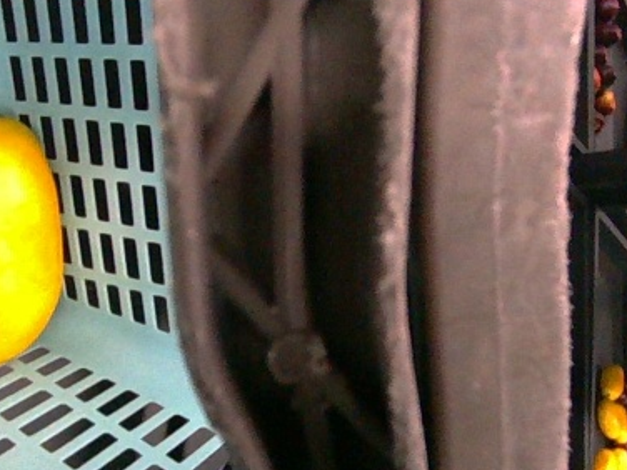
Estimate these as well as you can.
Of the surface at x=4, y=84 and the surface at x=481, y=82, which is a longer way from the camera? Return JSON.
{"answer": "surface at x=4, y=84"}
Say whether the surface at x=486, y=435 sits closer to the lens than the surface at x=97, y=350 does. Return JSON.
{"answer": true}
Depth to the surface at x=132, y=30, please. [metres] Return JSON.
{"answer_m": 0.276}
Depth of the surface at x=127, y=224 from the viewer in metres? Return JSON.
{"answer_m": 0.307}
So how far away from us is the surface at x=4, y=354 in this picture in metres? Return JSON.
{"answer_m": 0.304}
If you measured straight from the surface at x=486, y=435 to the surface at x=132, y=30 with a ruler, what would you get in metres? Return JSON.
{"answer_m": 0.244}
